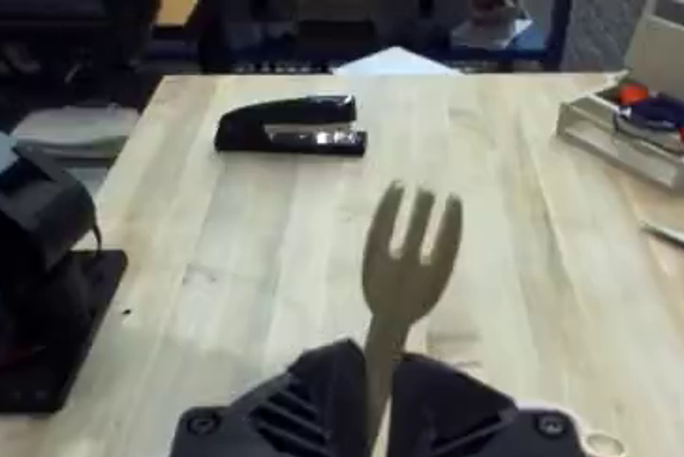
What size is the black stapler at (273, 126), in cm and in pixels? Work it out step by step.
Real size ≈ 15.4 cm
Edge pixels: (218, 126), (350, 126)
Apparent size = 350 − 218 = 132 px
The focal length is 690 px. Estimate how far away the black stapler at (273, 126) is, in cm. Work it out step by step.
Depth = focal length × real size / apparent size = 690 × 15.4 / 132 = 80.5 cm
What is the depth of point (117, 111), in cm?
132.9
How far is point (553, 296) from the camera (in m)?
0.629
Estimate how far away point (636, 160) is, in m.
0.774
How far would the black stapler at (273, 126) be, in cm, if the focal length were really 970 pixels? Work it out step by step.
Depth = focal length × real size / apparent size = 970 × 15.4 / 132 = 113.2 cm
